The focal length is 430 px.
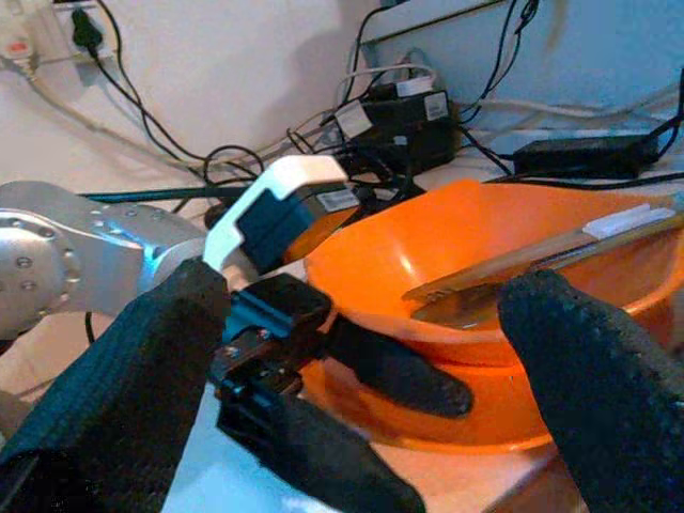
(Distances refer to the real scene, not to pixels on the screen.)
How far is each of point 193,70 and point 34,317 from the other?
1.719 feet

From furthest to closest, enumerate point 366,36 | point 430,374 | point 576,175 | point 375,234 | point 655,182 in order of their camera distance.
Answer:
point 366,36, point 576,175, point 655,182, point 375,234, point 430,374

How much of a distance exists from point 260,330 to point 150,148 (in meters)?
0.558

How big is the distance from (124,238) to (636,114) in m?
0.490

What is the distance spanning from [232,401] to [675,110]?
1.577 feet

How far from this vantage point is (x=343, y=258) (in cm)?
28.5

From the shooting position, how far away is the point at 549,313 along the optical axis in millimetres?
83

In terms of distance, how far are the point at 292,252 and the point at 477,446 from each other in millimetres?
110

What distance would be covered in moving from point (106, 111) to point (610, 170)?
628mm

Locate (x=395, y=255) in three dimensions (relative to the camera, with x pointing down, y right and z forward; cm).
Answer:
(0.3, 4.0, 31.2)

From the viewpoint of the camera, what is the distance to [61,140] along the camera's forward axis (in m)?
0.574

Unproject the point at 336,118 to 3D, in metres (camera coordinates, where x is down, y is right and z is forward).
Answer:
(-0.200, -0.007, 0.640)

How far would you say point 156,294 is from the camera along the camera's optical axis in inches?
3.14

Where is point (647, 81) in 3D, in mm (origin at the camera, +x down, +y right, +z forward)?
(-169, 303, 420)

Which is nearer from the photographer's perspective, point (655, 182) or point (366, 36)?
point (655, 182)

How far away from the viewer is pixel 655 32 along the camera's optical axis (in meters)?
0.399

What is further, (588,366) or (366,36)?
(366,36)

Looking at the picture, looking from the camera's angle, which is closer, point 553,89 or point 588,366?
point 588,366

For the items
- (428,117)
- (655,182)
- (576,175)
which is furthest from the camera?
(428,117)

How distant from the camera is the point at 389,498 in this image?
0.353ft

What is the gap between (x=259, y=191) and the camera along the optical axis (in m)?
0.159

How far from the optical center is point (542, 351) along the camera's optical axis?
85mm

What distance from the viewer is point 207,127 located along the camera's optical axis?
0.660 meters
